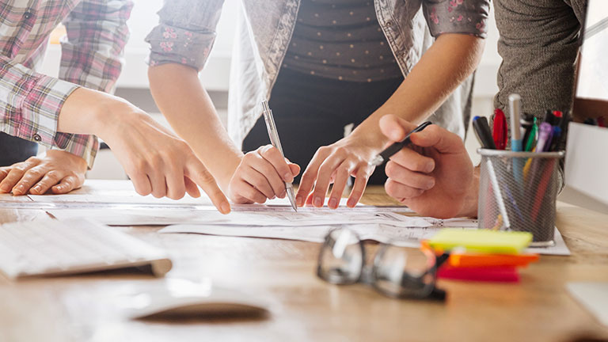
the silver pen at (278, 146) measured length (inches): 5.7
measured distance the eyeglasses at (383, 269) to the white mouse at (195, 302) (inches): 6.4
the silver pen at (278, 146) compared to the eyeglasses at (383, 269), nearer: eyeglasses
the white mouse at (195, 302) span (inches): 4.3
